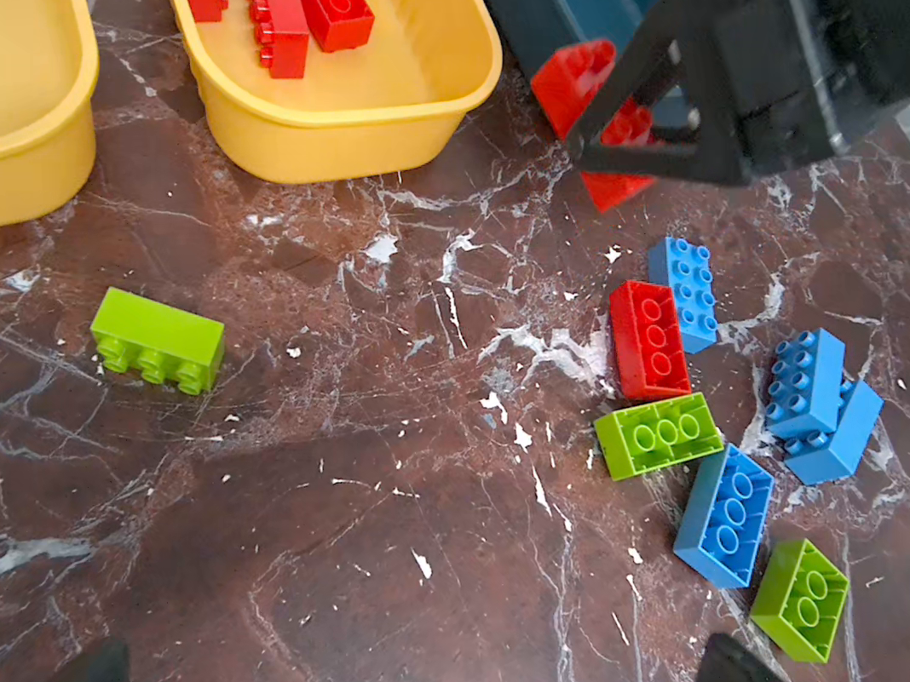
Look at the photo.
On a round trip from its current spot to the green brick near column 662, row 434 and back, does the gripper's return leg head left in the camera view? yes
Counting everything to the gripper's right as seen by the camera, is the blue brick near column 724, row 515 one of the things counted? yes
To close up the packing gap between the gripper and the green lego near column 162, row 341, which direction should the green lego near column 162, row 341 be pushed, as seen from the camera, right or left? right
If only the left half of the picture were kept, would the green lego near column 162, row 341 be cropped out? no
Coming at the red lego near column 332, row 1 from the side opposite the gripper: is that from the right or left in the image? left
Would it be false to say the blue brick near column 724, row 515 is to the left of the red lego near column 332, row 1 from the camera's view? yes
